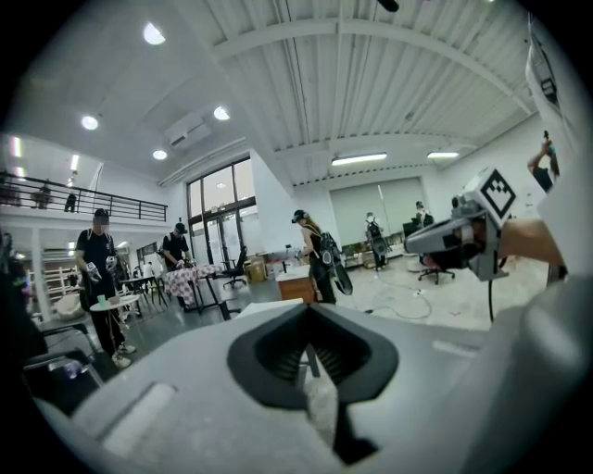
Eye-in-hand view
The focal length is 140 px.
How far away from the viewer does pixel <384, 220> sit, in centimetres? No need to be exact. I'd estimate 428 centimetres.
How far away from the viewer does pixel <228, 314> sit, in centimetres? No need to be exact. I'd estimate 63 centimetres.
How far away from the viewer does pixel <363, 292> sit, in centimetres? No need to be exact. I'd estimate 238 centimetres.
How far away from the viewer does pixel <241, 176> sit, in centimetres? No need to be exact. I'd estimate 485 centimetres.
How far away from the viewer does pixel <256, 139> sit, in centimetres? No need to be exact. I'd estimate 166 centimetres.
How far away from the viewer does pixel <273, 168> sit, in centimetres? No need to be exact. I'd estimate 259 centimetres.
